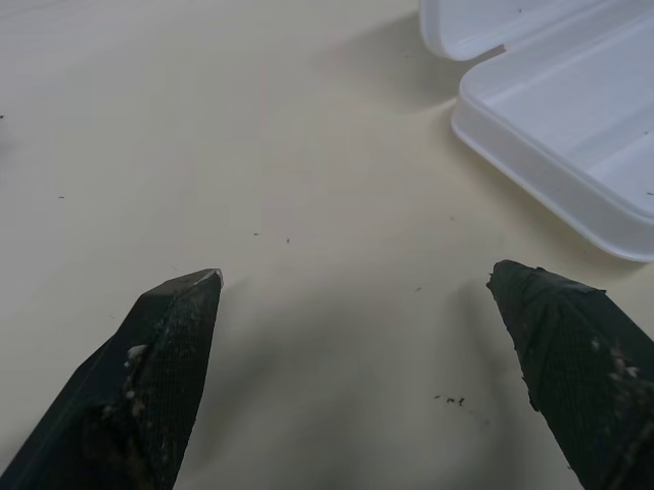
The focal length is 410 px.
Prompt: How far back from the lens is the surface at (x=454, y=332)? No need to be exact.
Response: 112 mm

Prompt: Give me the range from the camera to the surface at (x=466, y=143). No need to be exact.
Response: 146 mm

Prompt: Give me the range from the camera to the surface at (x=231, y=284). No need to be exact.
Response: 122 mm

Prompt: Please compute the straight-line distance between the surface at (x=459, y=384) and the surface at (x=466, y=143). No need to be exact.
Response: 86 mm

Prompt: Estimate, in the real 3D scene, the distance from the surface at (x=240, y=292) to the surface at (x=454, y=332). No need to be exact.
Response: 63 mm

